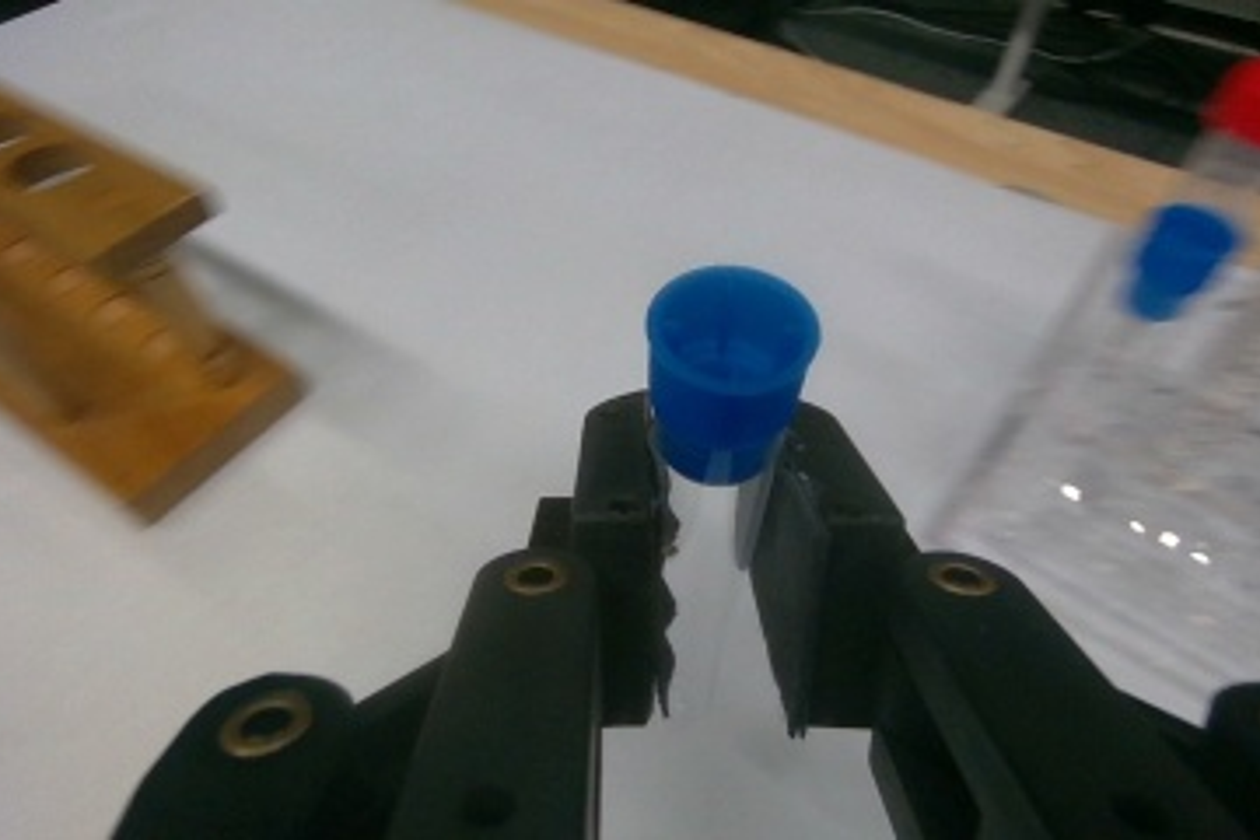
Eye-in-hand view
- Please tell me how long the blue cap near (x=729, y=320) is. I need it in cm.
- Somewhere around 2.2 centimetres.
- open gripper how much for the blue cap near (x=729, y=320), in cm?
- Looks like 1.4 centimetres.
